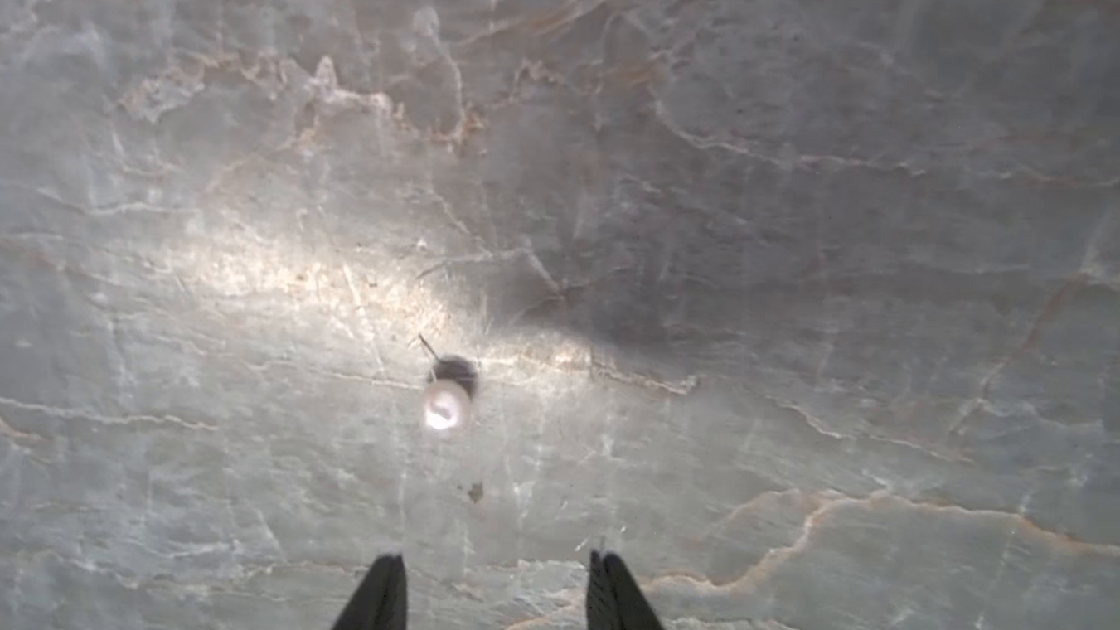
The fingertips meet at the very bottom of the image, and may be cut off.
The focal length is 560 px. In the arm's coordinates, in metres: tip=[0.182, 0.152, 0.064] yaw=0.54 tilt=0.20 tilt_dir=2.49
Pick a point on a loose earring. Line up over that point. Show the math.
Loose earring: at (448, 407)
Spot straight below the gripper: (509, 420)
Offset right in the picture ≈ -0.014 m
Offset up in the picture ≈ 0.007 m
Picture right, in the arm's axes = (cos(yaw), sin(yaw)) = (cos(0.54), sin(0.54)) = (0.858, 0.514)
Picture up, in the arm's axes = (-sin(yaw), cos(yaw)) = (-0.514, 0.858)
Move = offset right × picture right + offset up × picture up = -0.014 × (0.858, 0.514) + 0.007 × (-0.514, 0.858) = (-0.016, -0.001) m
Target = tip + move = (0.182, 0.152) + (-0.016, -0.001) = (0.166, 0.151) m
Length of the move = √((-0.016)² + (-0.001)²) = 0.016 m
Lined up before moving (within 0.02 m)? 0.016 < 0.02, so yes
